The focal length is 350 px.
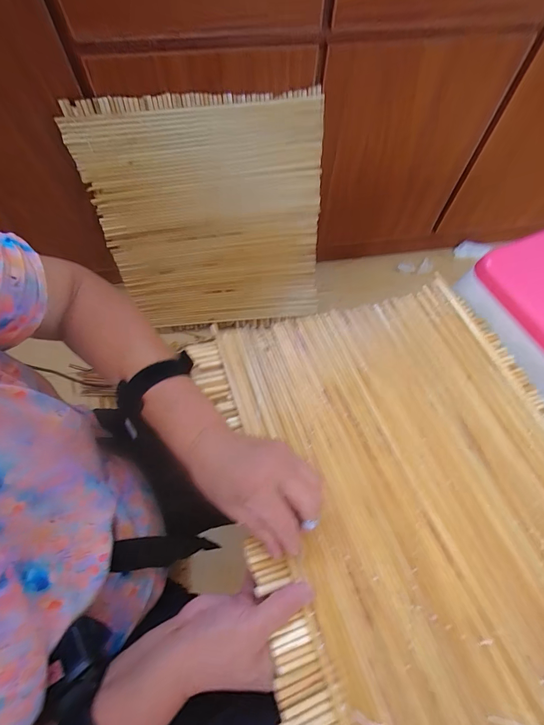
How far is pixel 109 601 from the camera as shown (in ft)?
1.100

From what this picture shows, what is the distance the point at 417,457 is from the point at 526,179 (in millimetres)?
932

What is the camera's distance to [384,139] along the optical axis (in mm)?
746

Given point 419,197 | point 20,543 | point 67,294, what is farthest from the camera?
point 419,197

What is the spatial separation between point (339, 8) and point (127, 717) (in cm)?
83.9

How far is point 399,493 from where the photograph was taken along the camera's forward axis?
1.156ft

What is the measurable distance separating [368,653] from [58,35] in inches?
32.11

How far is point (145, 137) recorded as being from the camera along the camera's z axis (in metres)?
0.601

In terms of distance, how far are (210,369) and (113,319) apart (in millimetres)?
124

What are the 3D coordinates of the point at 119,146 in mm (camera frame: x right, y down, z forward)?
(-264, -375, 605)

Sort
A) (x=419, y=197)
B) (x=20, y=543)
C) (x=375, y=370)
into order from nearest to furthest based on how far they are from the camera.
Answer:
(x=20, y=543) → (x=375, y=370) → (x=419, y=197)

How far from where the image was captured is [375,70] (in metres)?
0.614

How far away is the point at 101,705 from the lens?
25.2 cm

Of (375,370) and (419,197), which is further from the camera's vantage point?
(419,197)

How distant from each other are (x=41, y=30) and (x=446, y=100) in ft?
2.260

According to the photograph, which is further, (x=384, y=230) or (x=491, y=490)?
(x=384, y=230)

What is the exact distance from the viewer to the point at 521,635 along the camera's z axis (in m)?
0.293

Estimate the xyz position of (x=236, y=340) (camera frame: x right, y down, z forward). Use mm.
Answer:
(-45, -27, 438)

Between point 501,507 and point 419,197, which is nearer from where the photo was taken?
point 501,507

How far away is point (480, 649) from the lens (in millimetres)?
282

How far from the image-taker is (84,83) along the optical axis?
1.779ft

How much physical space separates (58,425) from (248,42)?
61.2 cm

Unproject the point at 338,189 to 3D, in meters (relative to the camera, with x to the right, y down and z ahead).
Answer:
(0.163, -0.425, 0.852)
